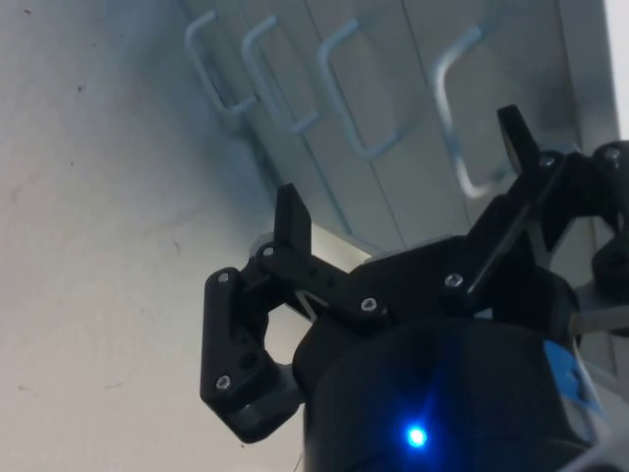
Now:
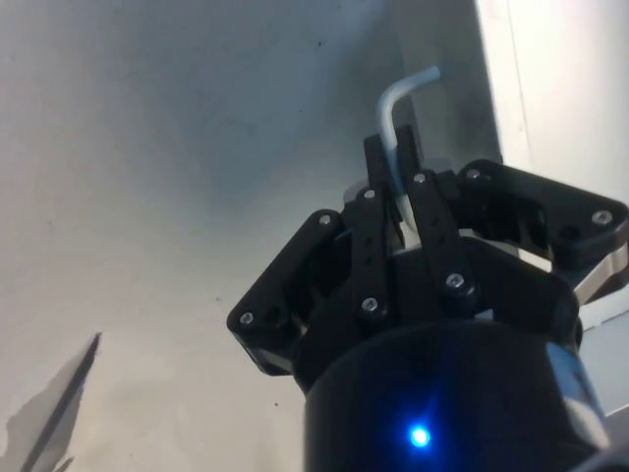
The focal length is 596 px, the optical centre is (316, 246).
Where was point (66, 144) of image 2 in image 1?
out of view
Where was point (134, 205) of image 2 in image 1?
out of view
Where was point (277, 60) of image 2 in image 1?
[28, 114]
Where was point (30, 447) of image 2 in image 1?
out of view
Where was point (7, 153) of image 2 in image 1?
out of view
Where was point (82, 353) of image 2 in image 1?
out of view
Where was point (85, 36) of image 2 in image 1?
out of view
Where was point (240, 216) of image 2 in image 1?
[24, 294]
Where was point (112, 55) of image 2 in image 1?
out of view
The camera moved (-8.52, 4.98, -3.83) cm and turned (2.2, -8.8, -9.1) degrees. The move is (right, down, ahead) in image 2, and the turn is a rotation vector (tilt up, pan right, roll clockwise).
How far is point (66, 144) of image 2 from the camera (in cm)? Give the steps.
In image 1: out of view, so can't triangulate
Depth ≈ 44.5 cm
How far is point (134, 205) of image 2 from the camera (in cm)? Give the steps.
In image 1: out of view, so can't triangulate
Depth ≈ 47.9 cm
